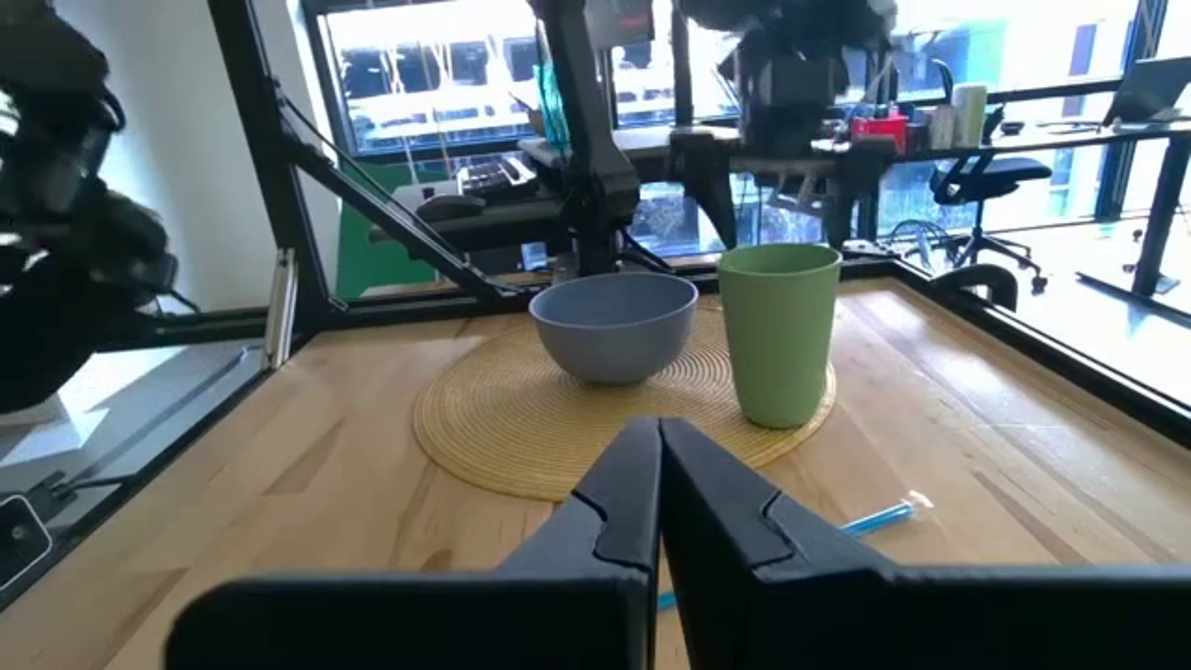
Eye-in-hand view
<question>To get the grey-blue bowl seen at (585,332) over to the green cup seen at (778,278), would it have to go right or left in the image?</question>
<answer>right</answer>
<question>Is the green cup seen at (778,278) narrower than 1 inch or not? (Y/N)</question>
<answer>N</answer>
